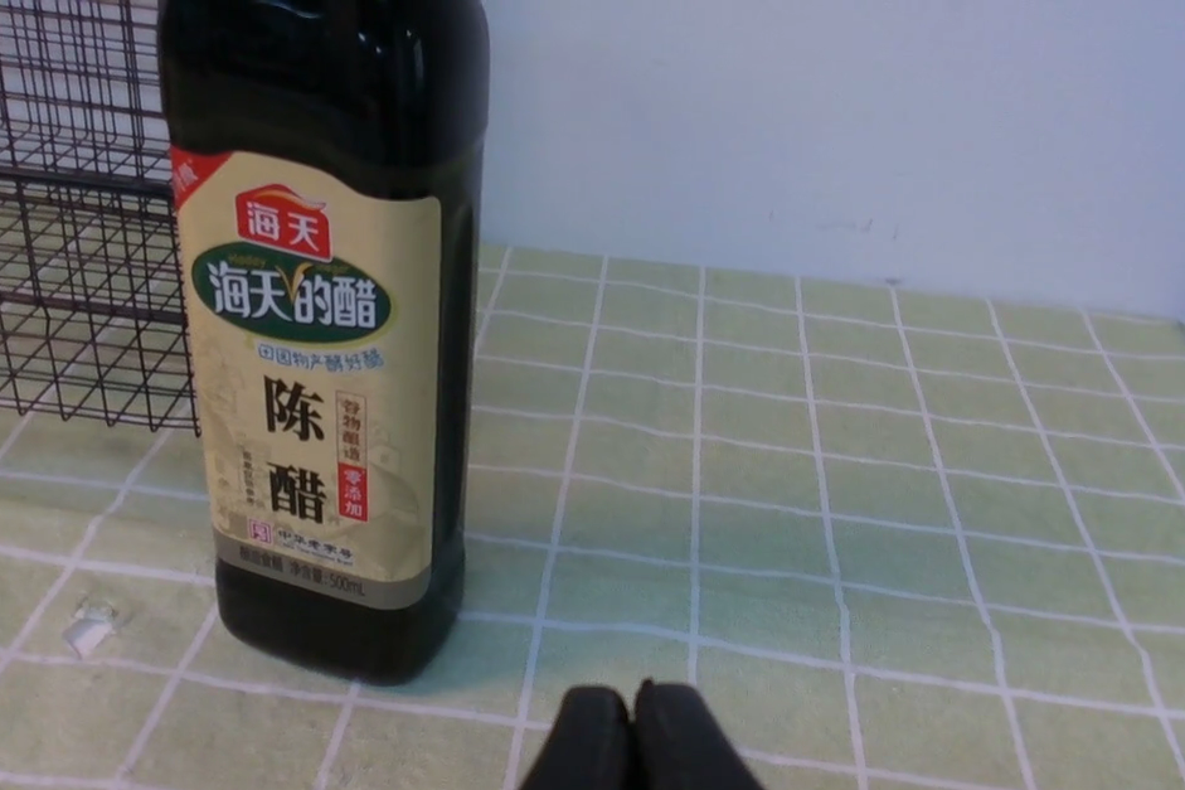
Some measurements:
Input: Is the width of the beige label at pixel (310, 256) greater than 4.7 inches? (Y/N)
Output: N
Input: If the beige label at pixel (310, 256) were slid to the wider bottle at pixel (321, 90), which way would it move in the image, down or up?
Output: up
